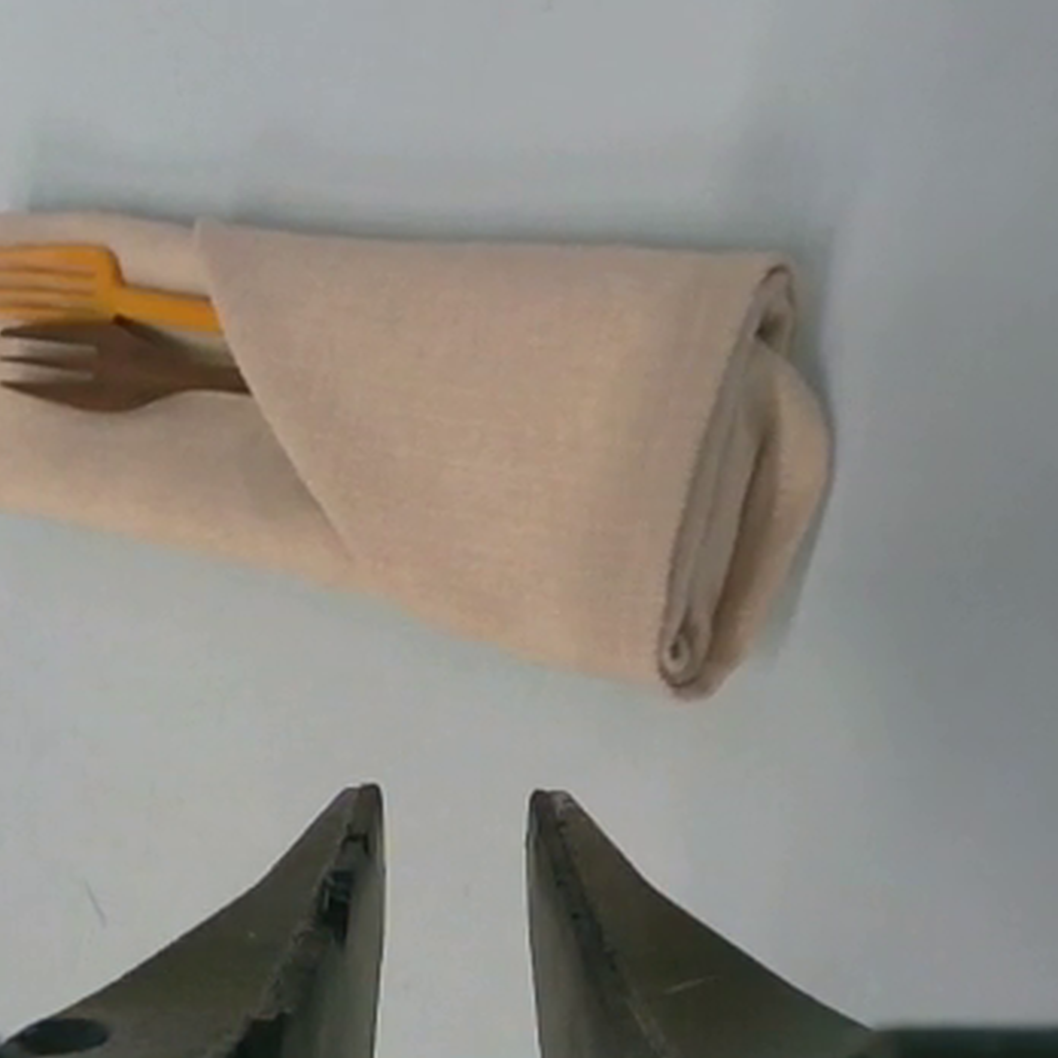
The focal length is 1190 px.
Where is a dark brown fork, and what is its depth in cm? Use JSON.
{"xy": [117, 369], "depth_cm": 31.0}
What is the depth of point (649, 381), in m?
0.216
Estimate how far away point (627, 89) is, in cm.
24.6
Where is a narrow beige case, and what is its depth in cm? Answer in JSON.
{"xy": [451, 472], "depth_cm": 24.8}
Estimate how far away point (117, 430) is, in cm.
31.2
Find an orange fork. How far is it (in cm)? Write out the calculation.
Location: (86, 290)
Opposite edges: (92, 322), (99, 246)
Size in pixels = sqrt((99 - 92)**2 + (322 - 246)**2) = 76 px
Real size ~ 2.0 cm
Depth = focal length * real size / size in pixels = 1190 * 2.0 / 76 = 31.3 cm
